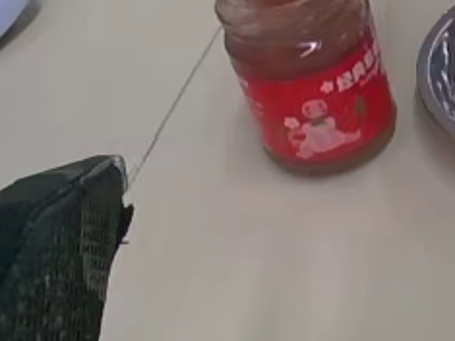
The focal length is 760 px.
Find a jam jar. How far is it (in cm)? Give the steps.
Pixel: (304, 57)
Opposite edges: (243, 87), (374, 41)
Span in the image = sqrt((374 - 243)**2 + (87 - 41)**2) = 139 px
Actual span ~ 5.4 cm
Distance = focal length * actual span / span in the image = 760 * 5.4 / 139 = 29.5 cm
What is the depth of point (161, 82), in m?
0.405
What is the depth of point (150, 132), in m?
0.374
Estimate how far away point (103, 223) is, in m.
0.091
